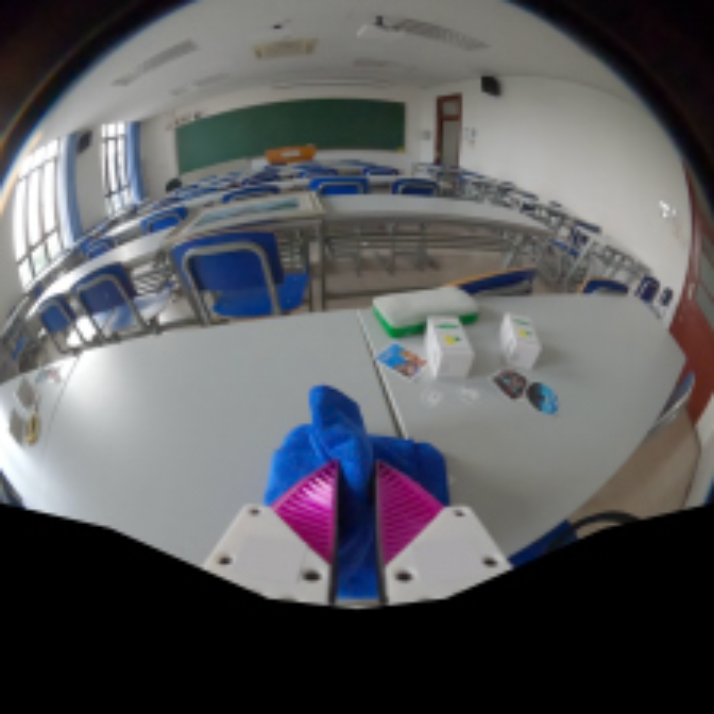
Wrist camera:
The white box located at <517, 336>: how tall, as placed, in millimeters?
The white box located at <517, 336> stands 44 mm high.

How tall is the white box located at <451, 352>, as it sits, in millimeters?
As it sits, the white box located at <451, 352> is 44 mm tall.

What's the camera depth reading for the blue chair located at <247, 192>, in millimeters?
Seen from the camera, the blue chair located at <247, 192> lies at a depth of 1443 mm.

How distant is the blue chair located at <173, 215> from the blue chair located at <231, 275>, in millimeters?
Straight-line distance, the blue chair located at <231, 275> to the blue chair located at <173, 215>: 1284 mm.

